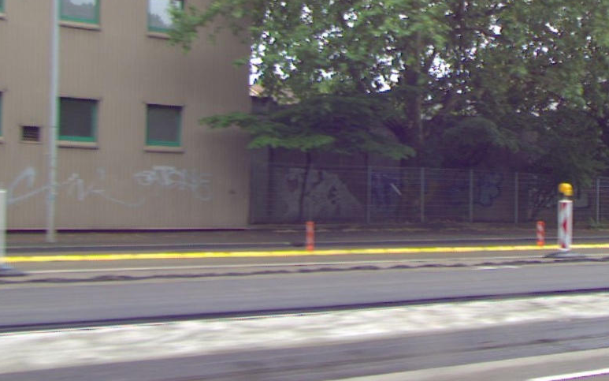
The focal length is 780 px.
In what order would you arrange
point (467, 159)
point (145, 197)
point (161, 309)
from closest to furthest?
point (161, 309), point (145, 197), point (467, 159)

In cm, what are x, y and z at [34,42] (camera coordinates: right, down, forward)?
(-834, -441, 2495)

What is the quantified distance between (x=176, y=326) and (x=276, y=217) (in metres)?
21.5

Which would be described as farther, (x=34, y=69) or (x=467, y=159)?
(x=467, y=159)

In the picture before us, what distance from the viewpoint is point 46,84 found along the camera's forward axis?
25134mm

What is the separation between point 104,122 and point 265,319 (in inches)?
728

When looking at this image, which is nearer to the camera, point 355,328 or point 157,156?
point 355,328

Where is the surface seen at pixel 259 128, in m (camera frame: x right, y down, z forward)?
(-1.46, -2.00, 26.10)

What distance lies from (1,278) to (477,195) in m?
27.7

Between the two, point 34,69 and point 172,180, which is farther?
point 172,180

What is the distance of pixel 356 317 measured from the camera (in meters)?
8.93

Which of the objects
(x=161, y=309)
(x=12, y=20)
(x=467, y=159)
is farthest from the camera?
(x=467, y=159)

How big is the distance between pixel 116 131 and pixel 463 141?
590 inches

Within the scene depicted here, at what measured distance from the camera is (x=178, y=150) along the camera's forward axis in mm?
26945

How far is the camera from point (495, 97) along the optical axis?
32.4 m

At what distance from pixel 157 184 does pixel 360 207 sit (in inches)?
398

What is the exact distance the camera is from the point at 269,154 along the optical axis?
30679mm

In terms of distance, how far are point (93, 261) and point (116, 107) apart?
42.2 feet

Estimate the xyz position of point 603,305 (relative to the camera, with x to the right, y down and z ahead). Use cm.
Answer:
(401, 148, 1007)

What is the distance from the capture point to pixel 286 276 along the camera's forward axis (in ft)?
37.7

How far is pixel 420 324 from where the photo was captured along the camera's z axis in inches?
343

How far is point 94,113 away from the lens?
25821 mm

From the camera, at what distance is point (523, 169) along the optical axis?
117ft
